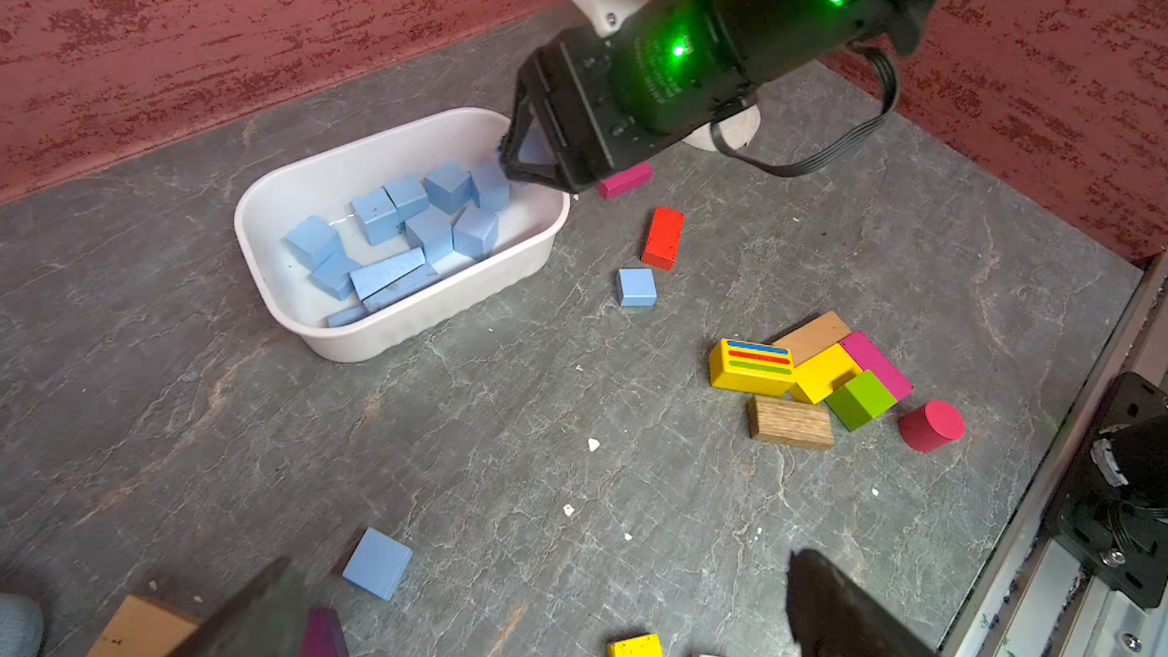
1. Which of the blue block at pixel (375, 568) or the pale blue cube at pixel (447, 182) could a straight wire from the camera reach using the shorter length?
The blue block.
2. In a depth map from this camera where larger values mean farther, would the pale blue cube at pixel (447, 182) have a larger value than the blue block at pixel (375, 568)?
Yes.
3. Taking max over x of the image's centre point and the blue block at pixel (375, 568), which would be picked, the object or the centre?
The centre.
